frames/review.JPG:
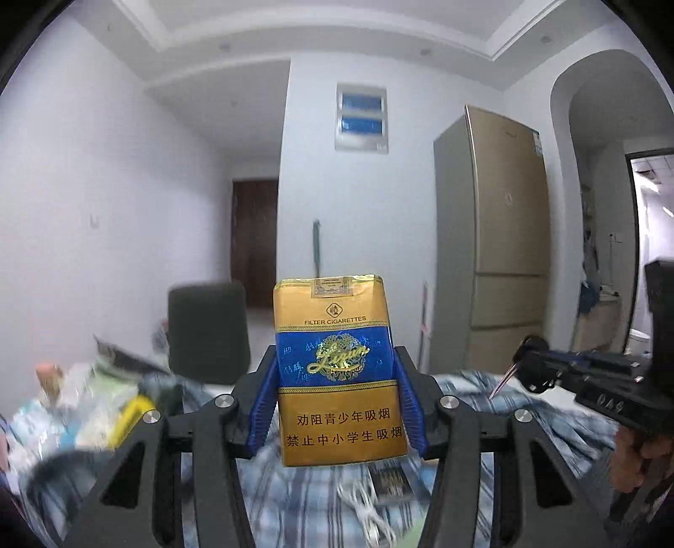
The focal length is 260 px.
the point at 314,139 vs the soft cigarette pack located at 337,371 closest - the soft cigarette pack located at 337,371
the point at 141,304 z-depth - 1.74 m
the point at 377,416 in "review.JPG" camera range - 0.10 m
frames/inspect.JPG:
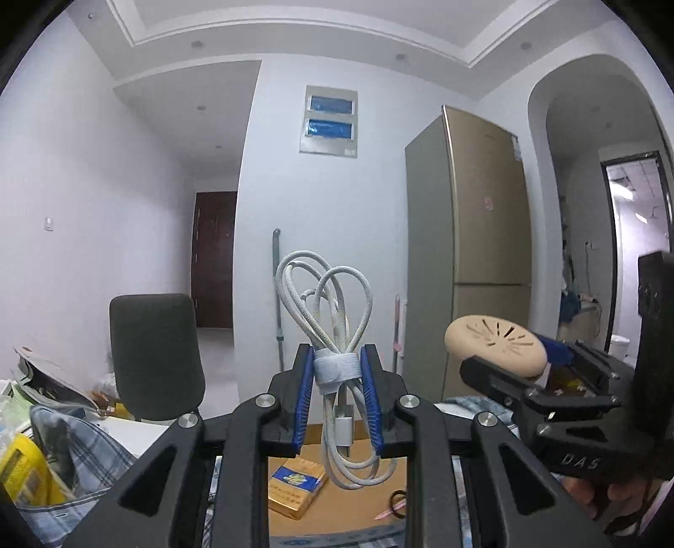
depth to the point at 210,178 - 3.51 m
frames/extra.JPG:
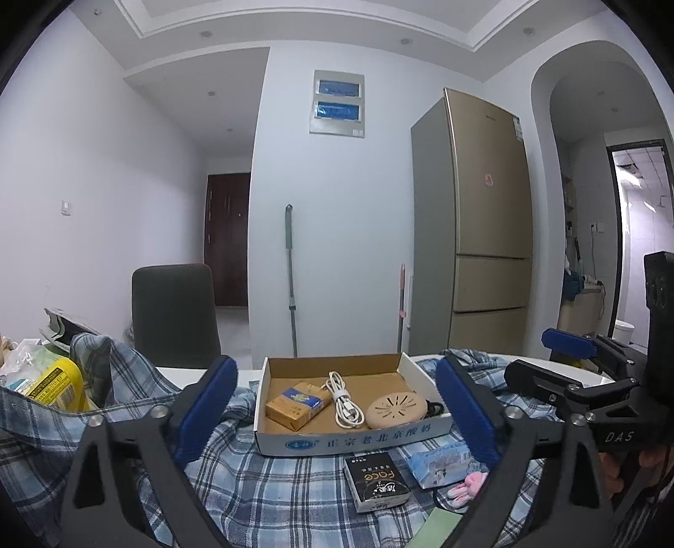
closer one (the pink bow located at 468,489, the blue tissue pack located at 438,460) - the pink bow
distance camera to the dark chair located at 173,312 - 0.86 m
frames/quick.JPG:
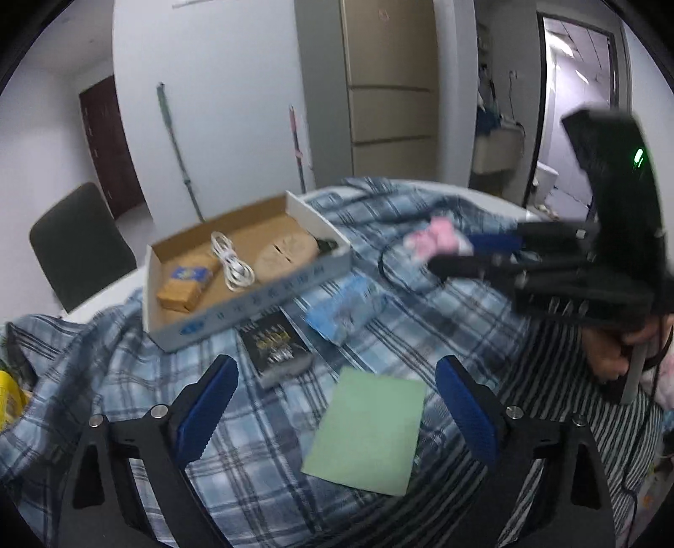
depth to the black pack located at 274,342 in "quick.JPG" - 0.21 m
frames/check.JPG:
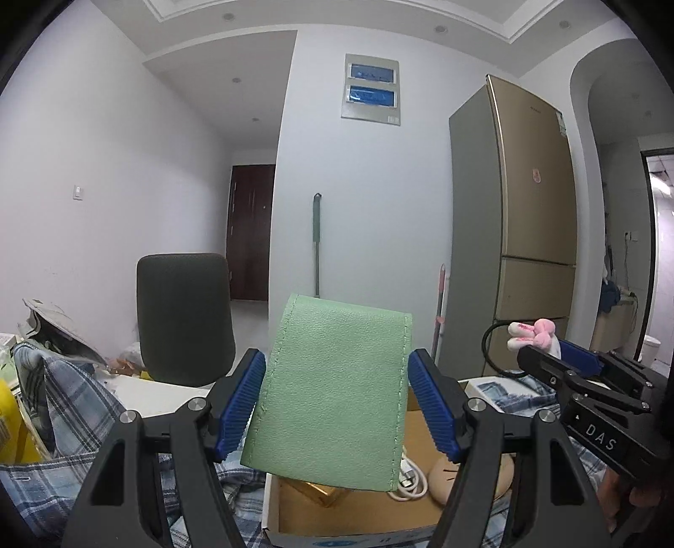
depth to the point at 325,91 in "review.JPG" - 1.33 m
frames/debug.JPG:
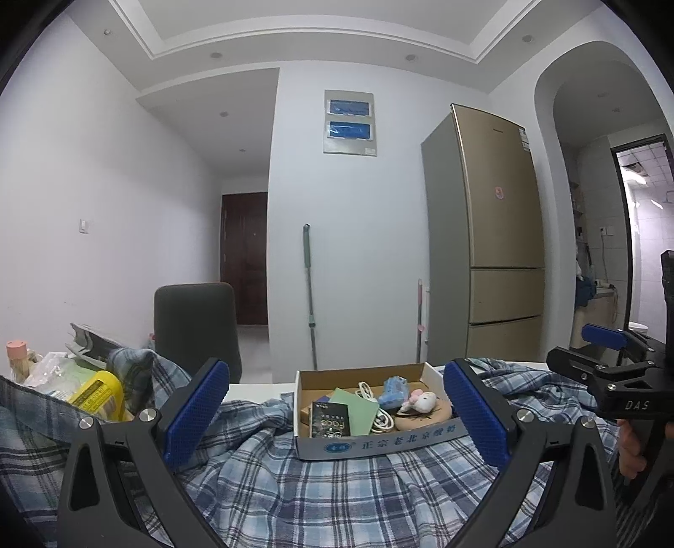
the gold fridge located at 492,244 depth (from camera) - 1.01 m
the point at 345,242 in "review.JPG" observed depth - 1.48 m
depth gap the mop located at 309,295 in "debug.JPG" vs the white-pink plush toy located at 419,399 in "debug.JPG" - 1.13 m
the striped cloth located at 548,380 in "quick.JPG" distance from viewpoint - 0.14 m
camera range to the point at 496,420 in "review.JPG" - 0.07 m
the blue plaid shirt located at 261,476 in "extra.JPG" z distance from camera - 0.21 m
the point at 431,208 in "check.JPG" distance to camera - 1.28 m
